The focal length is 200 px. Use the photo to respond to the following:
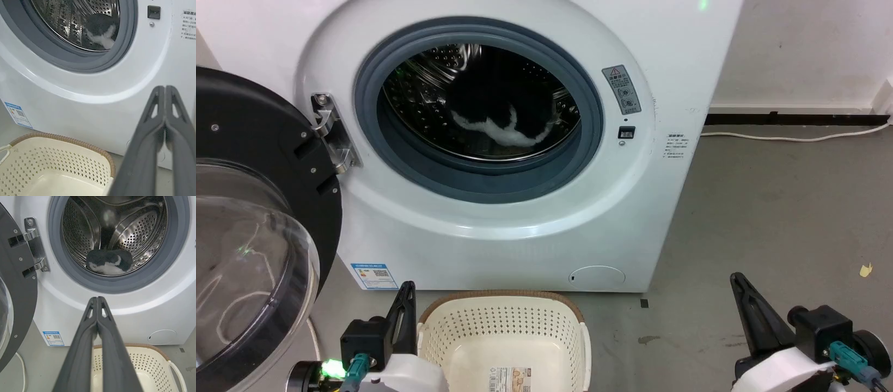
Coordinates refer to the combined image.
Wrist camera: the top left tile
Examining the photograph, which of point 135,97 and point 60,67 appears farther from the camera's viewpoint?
point 60,67

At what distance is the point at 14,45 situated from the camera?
1.876 feet

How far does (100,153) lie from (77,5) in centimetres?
37.2

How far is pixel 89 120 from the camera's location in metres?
0.594

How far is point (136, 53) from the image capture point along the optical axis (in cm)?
39.3

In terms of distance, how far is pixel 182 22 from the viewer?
0.285m

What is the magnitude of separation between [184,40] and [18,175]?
1.857ft

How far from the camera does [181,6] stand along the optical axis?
0.890 feet

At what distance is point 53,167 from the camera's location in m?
0.672

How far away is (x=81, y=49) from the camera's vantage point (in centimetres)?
57.8

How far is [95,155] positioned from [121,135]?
0.083m

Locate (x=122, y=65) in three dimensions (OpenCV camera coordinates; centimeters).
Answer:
(5.1, -7.0, 43.2)

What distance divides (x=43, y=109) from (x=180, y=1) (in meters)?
0.520

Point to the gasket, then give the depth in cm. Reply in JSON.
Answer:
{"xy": [129, 16], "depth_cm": 34.9}

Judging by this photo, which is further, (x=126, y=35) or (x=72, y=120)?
(x=72, y=120)

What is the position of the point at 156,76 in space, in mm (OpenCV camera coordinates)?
(111, -42, 376)

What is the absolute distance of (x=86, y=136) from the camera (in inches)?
26.00

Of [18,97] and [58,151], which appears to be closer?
[58,151]
